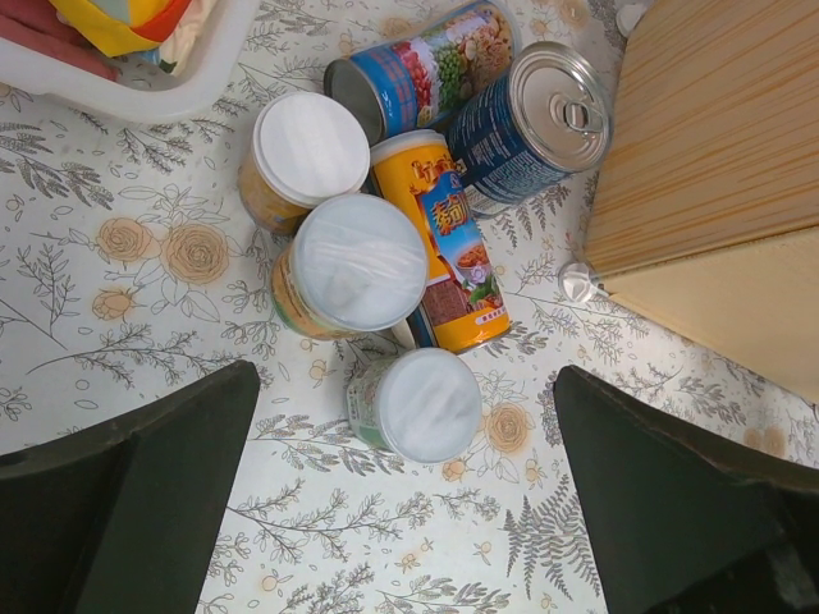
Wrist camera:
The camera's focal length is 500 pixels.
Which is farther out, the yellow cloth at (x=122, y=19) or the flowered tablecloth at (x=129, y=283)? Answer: the flowered tablecloth
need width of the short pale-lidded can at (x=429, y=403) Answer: 8.8 centimeters
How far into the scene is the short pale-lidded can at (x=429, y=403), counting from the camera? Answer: 28.9 centimeters
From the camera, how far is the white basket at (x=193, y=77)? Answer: 22.0 centimeters
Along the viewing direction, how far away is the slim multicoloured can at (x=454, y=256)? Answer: 31.7 centimeters
